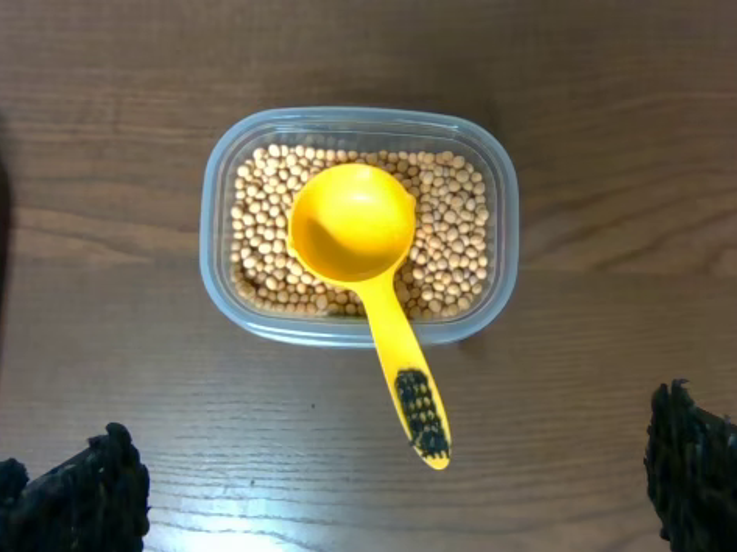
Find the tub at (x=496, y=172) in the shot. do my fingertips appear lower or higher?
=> lower
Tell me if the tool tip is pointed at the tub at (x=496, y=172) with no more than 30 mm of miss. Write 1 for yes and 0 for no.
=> 0
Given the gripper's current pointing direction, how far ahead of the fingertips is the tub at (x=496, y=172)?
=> 192 mm
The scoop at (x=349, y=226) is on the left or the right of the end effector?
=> left
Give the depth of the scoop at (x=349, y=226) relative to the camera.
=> 269 mm
